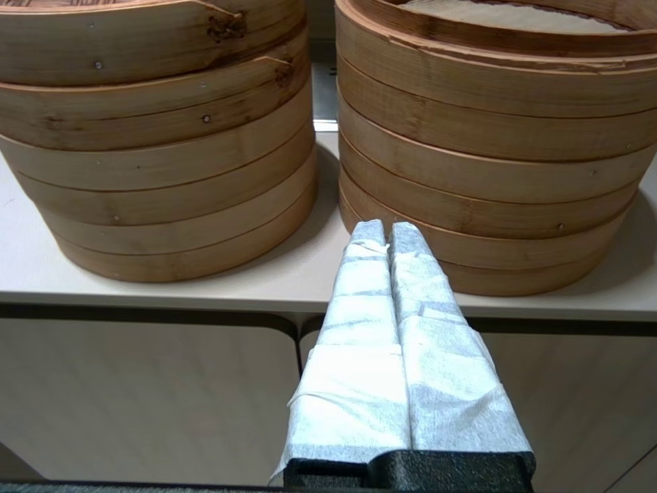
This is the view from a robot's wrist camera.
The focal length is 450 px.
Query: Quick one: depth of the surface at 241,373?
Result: Its depth is about 42.4 centimeters.
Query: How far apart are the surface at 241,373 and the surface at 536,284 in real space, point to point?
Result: Roughly 27.4 centimeters in a straight line.
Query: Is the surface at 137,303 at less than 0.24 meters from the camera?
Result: Nope.
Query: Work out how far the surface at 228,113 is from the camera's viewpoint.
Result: The depth is 29.7 centimeters.
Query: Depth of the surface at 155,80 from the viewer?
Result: 26.5 centimeters.
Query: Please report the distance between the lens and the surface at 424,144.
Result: Roughly 28.2 centimeters.
